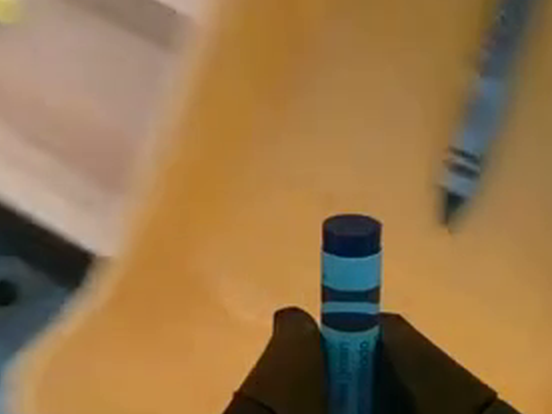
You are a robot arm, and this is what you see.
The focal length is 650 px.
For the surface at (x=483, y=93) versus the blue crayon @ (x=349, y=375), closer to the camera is the blue crayon @ (x=349, y=375).
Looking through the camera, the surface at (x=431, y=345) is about 9 centimetres away.
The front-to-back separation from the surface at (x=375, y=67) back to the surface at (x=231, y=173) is 3 centimetres.
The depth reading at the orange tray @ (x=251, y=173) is 20 centimetres.
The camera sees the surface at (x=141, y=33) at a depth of 19 centimetres.
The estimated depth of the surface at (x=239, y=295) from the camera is 22 centimetres.
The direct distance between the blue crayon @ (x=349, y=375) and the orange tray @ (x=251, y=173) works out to 13 centimetres.
